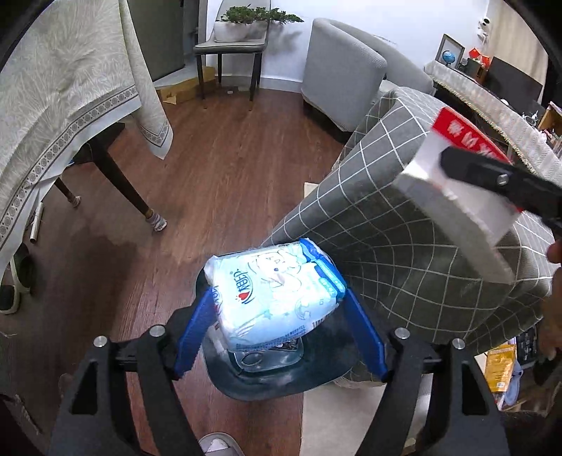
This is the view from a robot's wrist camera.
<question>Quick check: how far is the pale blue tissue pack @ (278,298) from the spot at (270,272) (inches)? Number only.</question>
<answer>0.6</answer>
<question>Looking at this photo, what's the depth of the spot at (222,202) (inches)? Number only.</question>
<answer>29.3</answer>
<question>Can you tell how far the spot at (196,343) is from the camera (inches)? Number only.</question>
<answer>3.0</answer>
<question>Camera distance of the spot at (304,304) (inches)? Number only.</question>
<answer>3.9</answer>
